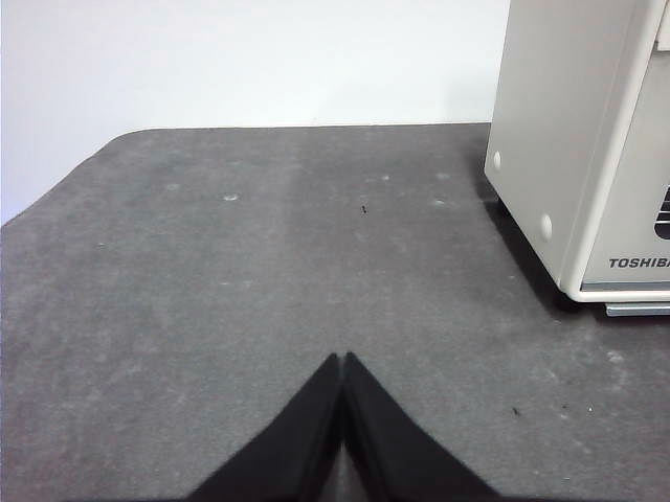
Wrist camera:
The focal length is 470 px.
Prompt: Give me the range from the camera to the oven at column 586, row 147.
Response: 274 millimeters

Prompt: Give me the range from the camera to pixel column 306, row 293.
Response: 360 millimeters

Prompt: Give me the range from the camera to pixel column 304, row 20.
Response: 637 millimeters

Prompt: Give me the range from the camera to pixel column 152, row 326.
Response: 330 millimeters

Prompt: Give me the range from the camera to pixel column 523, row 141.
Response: 369 millimeters

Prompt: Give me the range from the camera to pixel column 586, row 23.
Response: 268 millimeters

